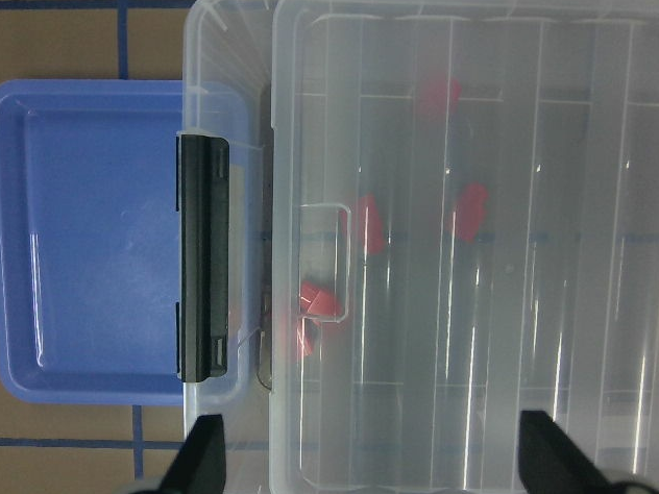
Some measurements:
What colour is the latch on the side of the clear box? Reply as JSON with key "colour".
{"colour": "black"}
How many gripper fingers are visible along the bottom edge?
Two gripper fingers are visible.
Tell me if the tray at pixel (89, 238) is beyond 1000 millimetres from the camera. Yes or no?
no
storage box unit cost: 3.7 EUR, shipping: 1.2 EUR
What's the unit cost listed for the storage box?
3.7 EUR
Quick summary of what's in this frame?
A clear plastic storage box with a few small items inside sits next to a shallow tray on a tiled surface, with dark gripper fingers at the bottom edge.
